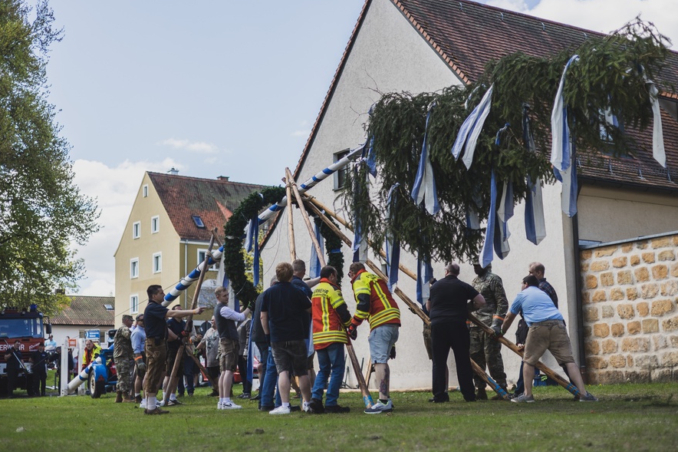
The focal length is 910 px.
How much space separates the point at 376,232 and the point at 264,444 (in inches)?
213

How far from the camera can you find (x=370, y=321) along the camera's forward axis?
11.5m

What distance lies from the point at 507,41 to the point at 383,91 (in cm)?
355

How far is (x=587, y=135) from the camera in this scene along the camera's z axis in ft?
34.9

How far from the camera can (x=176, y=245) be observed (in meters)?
54.2

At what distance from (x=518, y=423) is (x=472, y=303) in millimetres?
4021

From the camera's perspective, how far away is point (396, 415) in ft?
34.3

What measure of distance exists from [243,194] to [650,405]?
2027 inches

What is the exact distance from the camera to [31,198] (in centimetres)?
3096

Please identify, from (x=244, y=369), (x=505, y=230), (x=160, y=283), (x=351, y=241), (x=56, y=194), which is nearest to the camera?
(x=505, y=230)

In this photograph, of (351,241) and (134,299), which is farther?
(134,299)

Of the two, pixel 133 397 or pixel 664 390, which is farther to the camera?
pixel 133 397

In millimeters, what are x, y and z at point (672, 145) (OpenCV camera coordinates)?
(7767, -1877, 21118)

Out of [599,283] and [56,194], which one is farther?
[56,194]

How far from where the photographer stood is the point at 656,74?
32.9 feet

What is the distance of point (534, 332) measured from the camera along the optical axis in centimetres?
1171

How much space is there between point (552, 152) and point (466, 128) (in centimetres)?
121

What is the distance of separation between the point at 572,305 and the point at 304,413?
748cm

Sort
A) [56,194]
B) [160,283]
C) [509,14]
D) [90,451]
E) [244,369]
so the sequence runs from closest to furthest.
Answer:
1. [90,451]
2. [244,369]
3. [509,14]
4. [56,194]
5. [160,283]

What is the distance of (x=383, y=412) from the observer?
36.6 feet

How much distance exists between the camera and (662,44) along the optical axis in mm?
9758

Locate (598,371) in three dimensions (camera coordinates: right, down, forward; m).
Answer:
(4.79, 2.68, 16.76)

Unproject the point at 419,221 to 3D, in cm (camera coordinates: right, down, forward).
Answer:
(108, -6, 1214)
